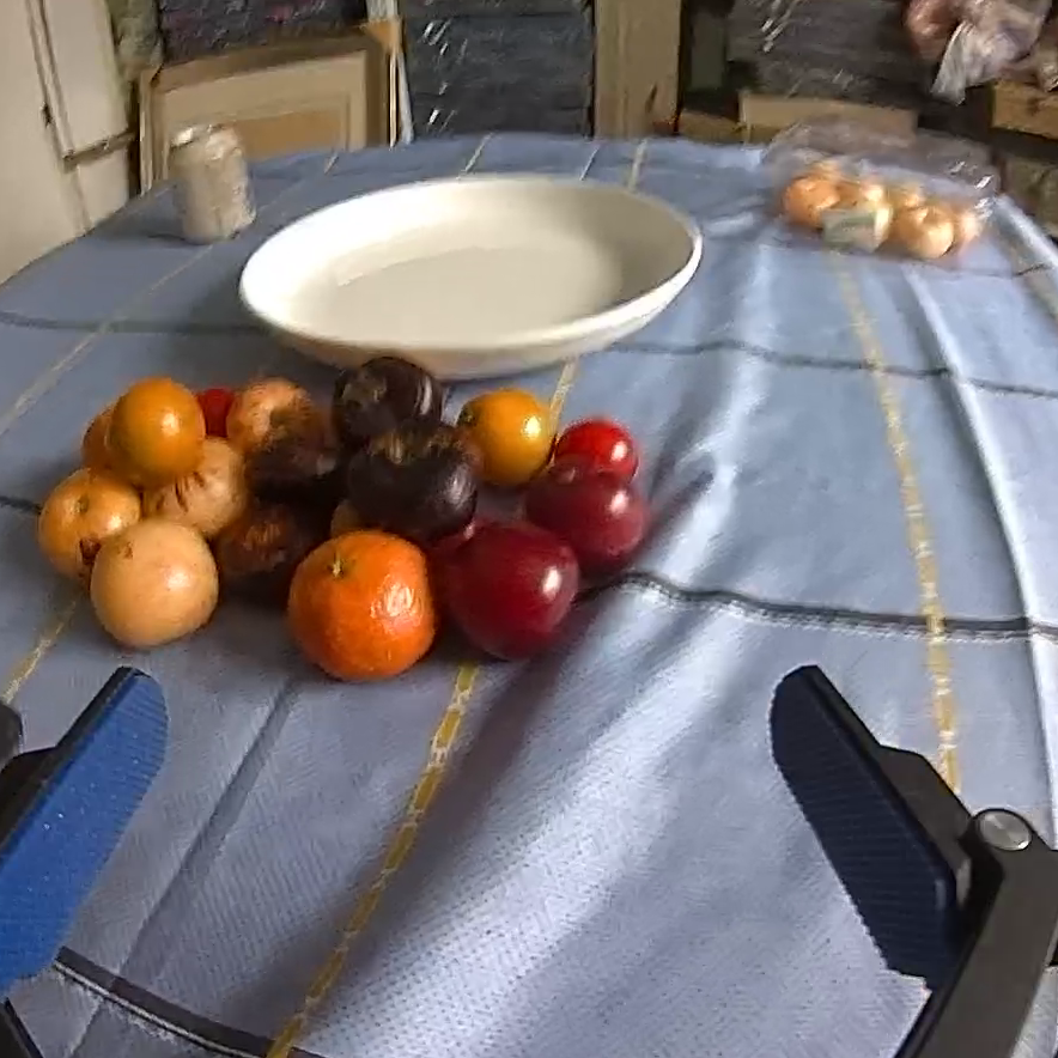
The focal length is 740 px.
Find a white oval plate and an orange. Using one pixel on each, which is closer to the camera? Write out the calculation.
White oval plate: pixel (487, 273), depth ≈ 43.6 cm
Orange: pixel (360, 613), depth ≈ 20.2 cm
Compare the depths: 20.2 < 43.6
Answer: orange
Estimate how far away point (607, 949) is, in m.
0.148
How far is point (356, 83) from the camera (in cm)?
131.9
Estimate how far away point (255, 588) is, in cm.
24.0
